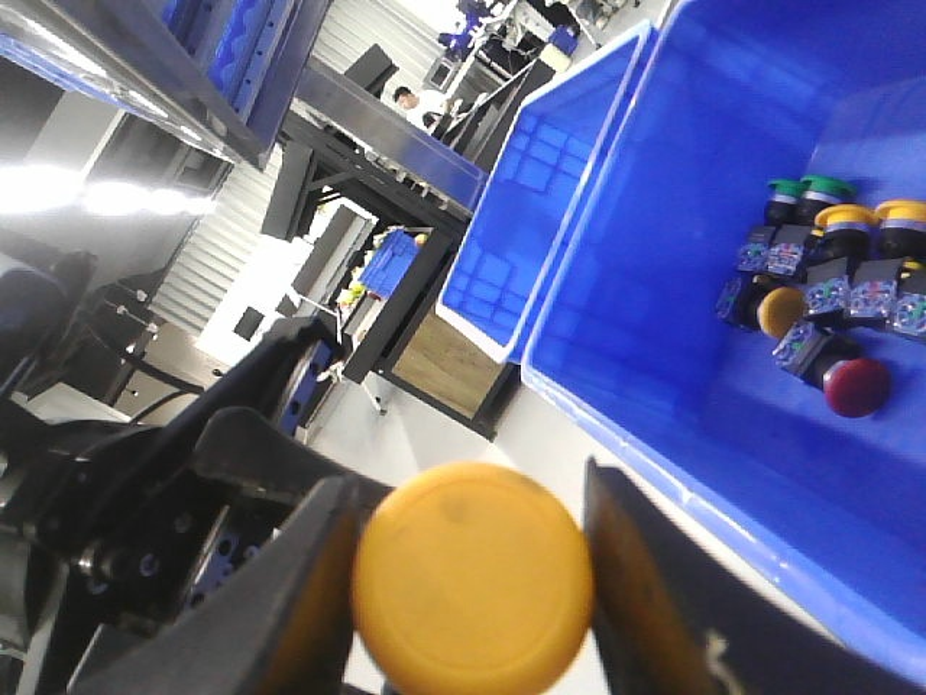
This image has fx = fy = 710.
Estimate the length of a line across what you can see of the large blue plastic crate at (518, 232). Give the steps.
Real size ≈ 30.6 cm
Edge pixels: (473, 340), (599, 50)
Apparent size = √((599 - 473)² + (340 - 50)²) = 316 px
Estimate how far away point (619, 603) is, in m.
0.096
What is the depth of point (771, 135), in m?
0.578
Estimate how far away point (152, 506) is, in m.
0.184
